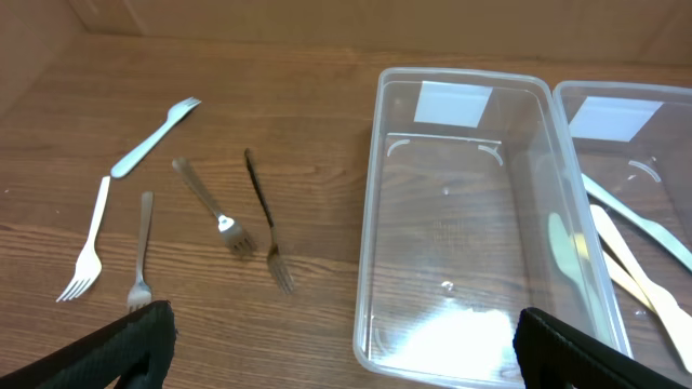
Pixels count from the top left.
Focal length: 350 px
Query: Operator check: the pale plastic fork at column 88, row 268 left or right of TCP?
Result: Left, I think.
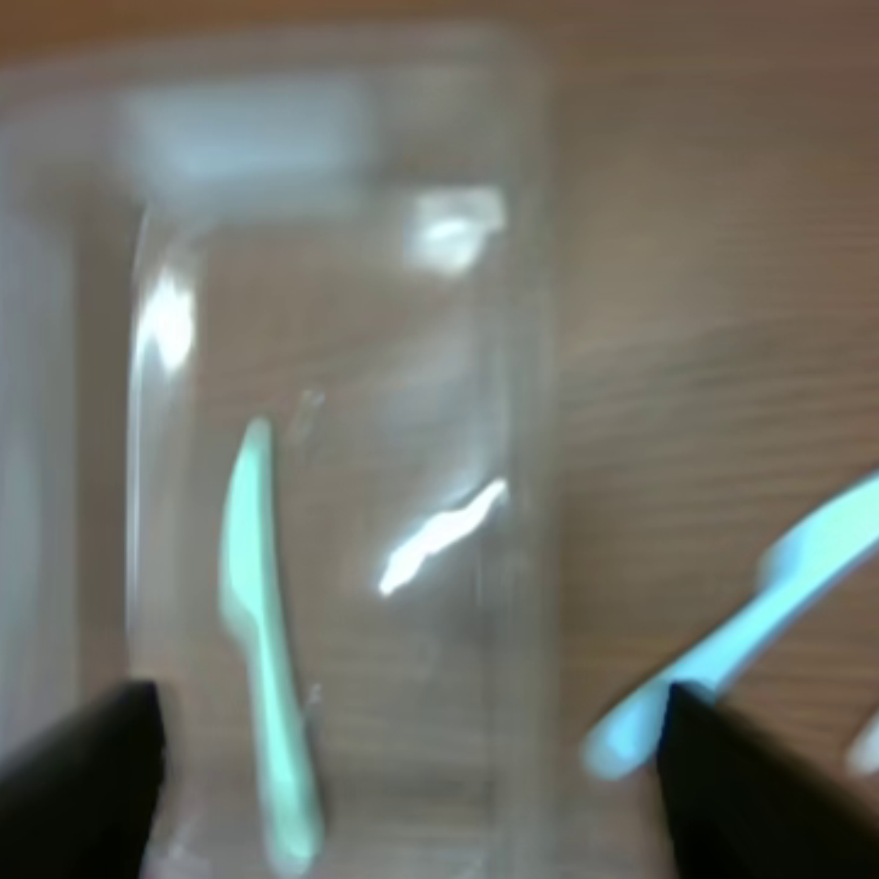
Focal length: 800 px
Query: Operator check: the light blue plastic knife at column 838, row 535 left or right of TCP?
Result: Right, I think.
